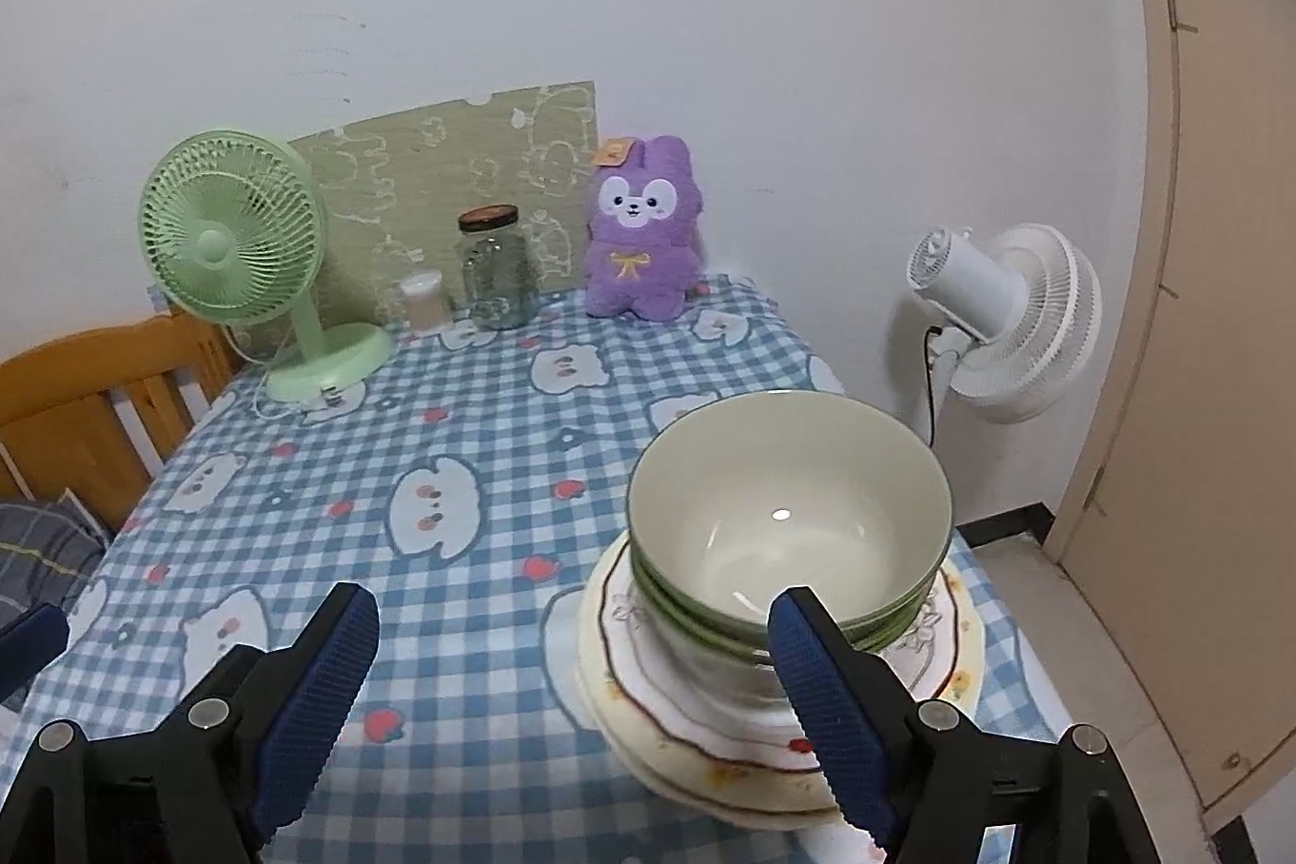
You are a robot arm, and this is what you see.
When the white fan near column 1017, row 301 and the pale plate near column 737, row 760 are compared by camera distance, the farther is the white fan.
Ranking the purple plush toy near column 648, row 203 and the green table fan near column 230, row 211 by depth, the farther comes out as the purple plush toy.
Measured across, the purple plush toy near column 648, row 203 comes to 12.2 centimetres.
Measured point to point, the green table fan near column 230, row 211 and the pale plate near column 737, row 760 are 57.7 centimetres apart.
Measured point to point, the white fan near column 1017, row 301 and the purple plush toy near column 648, row 203 are 49.9 centimetres apart.
